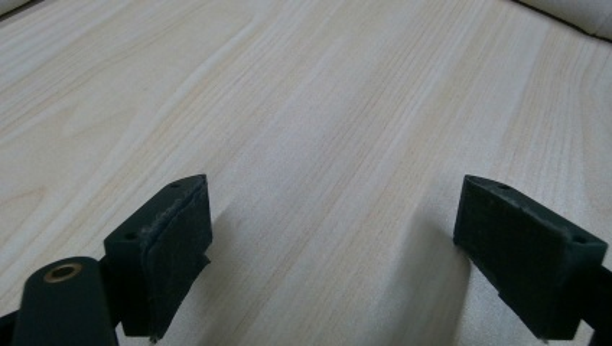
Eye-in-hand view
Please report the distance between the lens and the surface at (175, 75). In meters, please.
0.136 m
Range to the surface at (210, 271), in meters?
0.099 m
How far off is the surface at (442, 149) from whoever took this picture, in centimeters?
12.0 cm
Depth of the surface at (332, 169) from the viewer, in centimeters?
11.6 cm
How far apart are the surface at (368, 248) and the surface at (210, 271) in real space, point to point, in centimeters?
5.1 cm
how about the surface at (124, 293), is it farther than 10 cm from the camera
No
